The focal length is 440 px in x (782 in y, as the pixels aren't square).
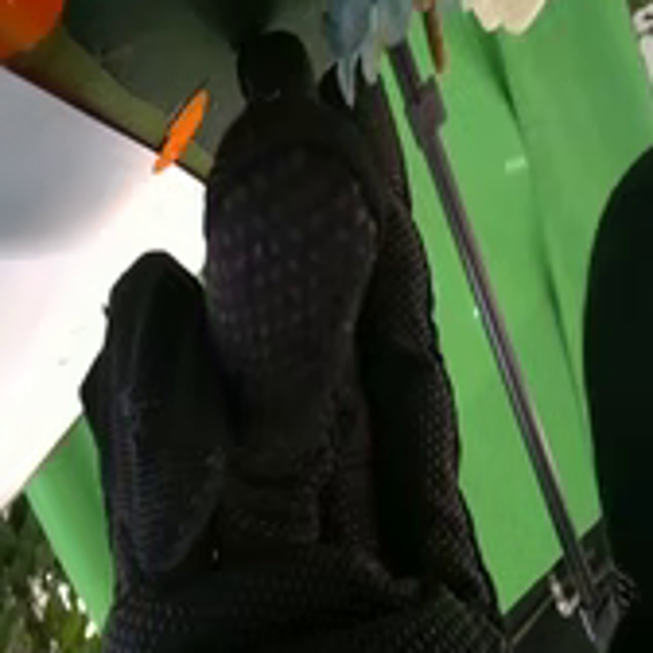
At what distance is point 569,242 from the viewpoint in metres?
1.341

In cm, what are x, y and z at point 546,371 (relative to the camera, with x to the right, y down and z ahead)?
(65.7, 7.5, 137.4)

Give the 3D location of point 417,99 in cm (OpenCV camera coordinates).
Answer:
(9.5, -13.5, 46.9)

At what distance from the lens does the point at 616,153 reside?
4.324ft

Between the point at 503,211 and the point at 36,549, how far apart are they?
269.6 centimetres

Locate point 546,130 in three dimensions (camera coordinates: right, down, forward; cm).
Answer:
(62.9, -31.9, 131.1)

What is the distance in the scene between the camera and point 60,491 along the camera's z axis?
1.280 m

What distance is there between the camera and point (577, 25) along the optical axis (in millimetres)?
1286

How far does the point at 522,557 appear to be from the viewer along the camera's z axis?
138.7 centimetres

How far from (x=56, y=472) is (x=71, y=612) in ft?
5.628

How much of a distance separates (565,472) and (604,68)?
67.1 cm

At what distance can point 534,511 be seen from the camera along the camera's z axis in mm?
1382

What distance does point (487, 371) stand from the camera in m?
1.345

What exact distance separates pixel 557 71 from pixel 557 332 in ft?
1.399

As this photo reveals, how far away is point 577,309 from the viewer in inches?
53.34

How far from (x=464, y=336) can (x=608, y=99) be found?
550 millimetres

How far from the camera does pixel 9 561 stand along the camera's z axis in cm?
240.9

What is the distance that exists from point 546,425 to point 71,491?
4.768 feet
